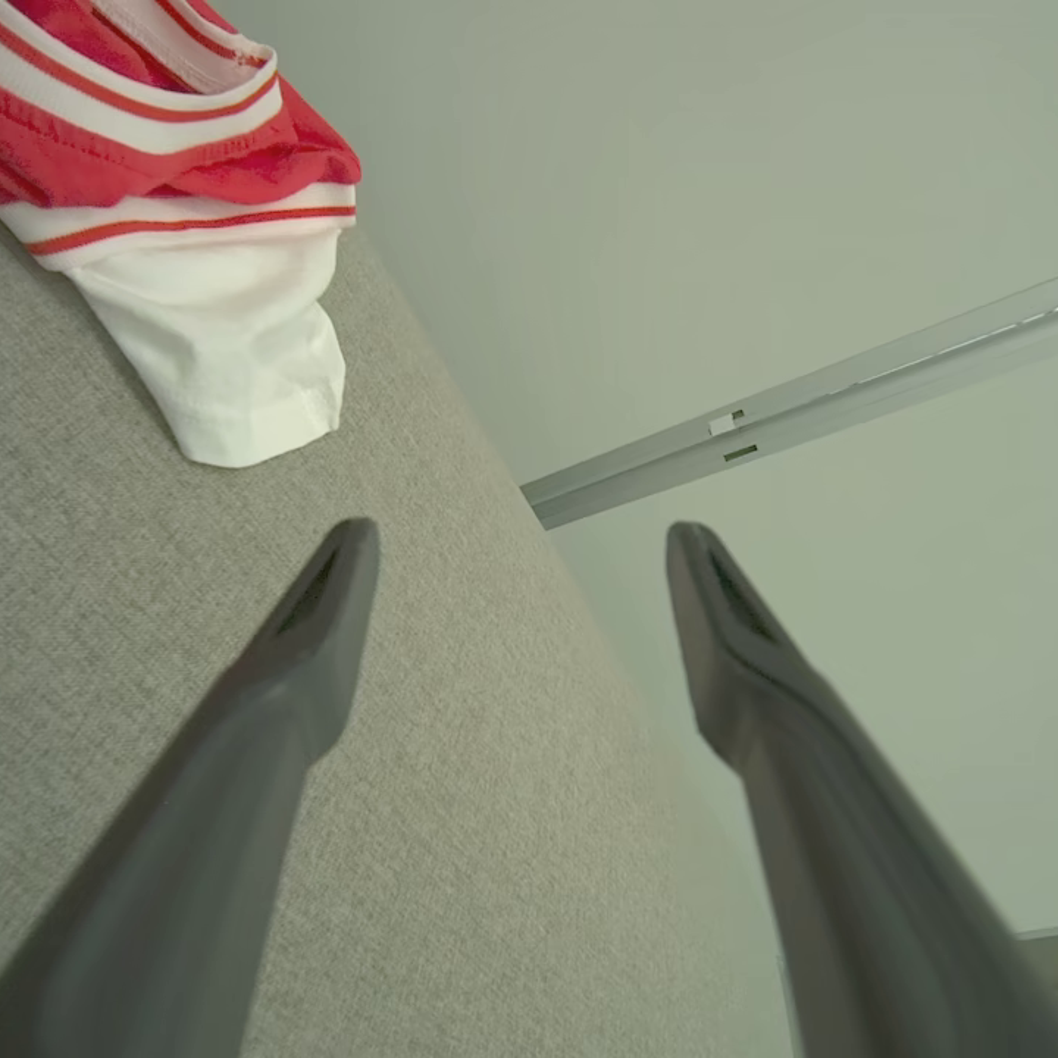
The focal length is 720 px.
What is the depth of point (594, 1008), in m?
0.327
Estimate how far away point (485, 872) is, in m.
0.281
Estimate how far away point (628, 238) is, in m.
0.653
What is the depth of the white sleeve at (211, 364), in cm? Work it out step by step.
True span ≈ 6.5 cm
Opposite edges: (200, 246), (222, 467)
Span in the image = √((222 − 200)² + (467 − 246)²) = 222 px
Distance from the camera = focal length × true span / span in the image = 720 × 6.5 / 222 = 21.1 cm
